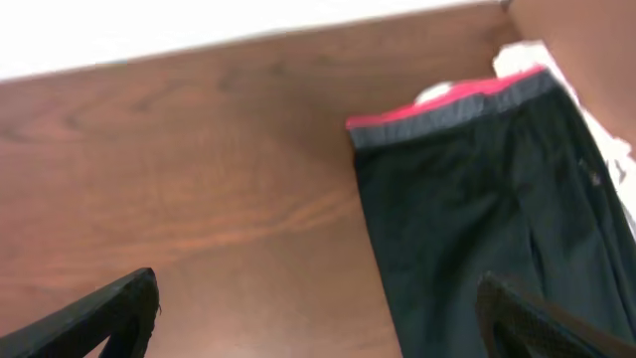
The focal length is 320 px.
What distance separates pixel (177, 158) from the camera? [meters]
0.476m

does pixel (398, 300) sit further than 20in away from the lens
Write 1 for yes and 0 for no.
0

